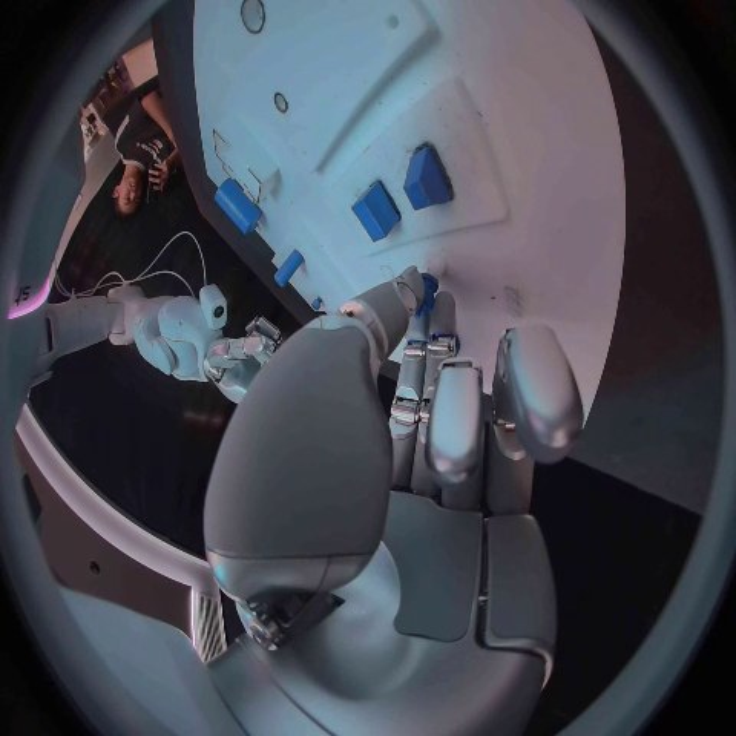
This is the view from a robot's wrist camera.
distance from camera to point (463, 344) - 176 mm
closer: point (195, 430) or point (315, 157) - point (315, 157)
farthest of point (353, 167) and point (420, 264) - point (420, 264)
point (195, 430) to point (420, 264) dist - 1044 mm
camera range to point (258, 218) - 225 mm
